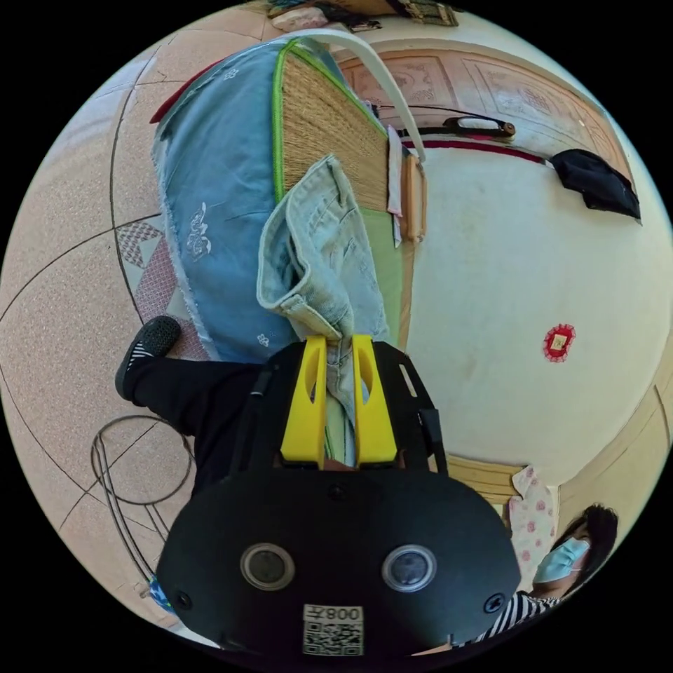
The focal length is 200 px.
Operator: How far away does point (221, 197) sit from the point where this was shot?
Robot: The depth is 20 centimeters.
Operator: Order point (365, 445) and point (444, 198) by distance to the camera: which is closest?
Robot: Point (365, 445).
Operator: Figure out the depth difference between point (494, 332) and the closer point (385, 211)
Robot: Roughly 51 centimeters.
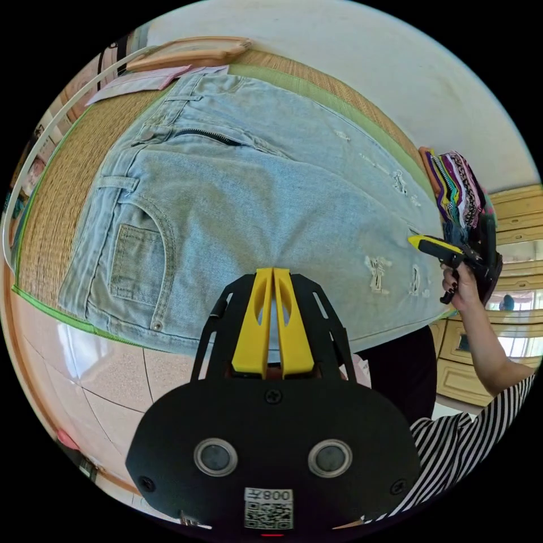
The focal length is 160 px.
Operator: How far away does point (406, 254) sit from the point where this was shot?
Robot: The depth is 33 centimeters.
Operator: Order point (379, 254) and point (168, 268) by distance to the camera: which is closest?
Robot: Point (168, 268).
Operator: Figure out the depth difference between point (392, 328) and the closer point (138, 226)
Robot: Roughly 16 centimeters.
